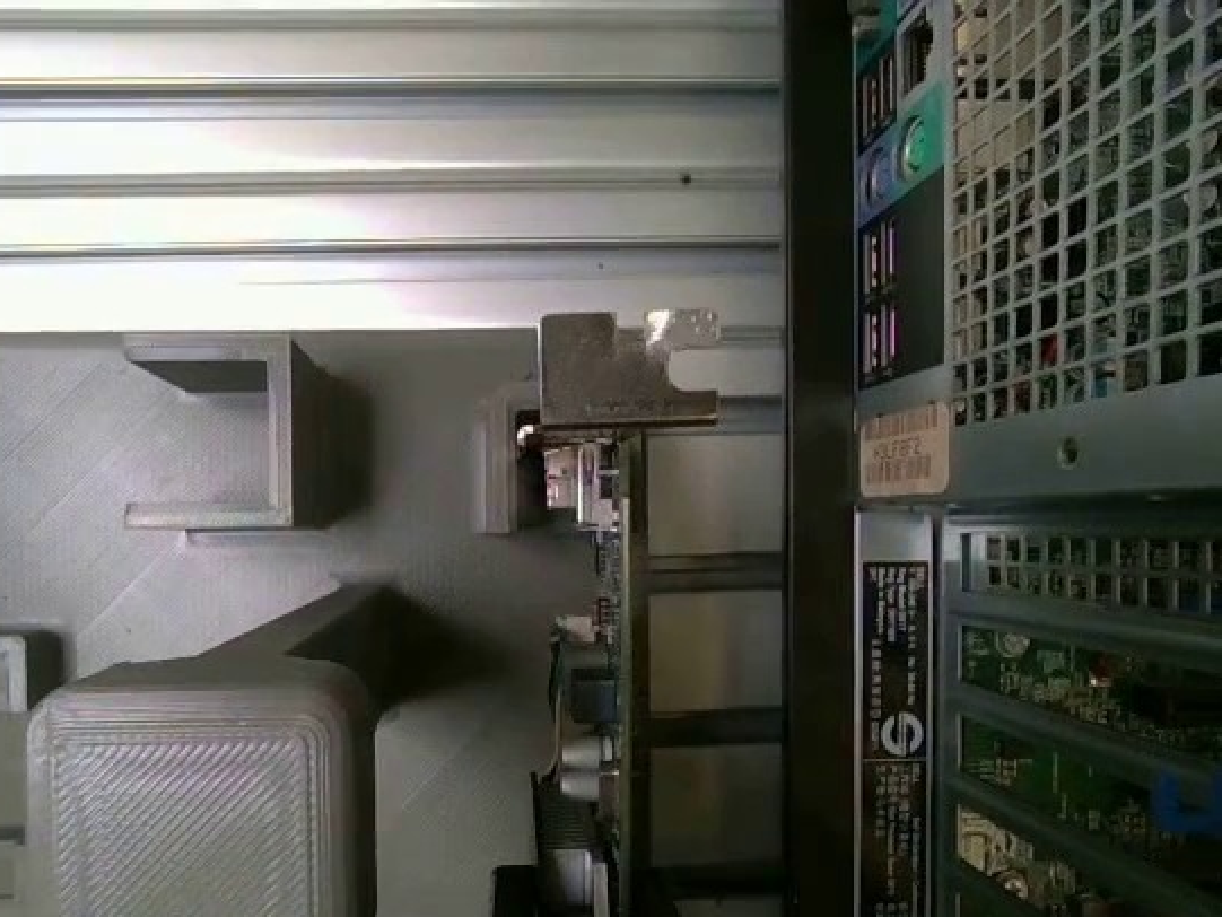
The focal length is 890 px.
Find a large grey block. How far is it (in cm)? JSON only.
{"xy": [197, 839], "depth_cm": 7.7}
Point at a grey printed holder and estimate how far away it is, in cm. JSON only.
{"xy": [62, 450], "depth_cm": 20.9}
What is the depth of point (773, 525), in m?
0.224
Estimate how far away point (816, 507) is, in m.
0.209
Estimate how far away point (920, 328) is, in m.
0.179
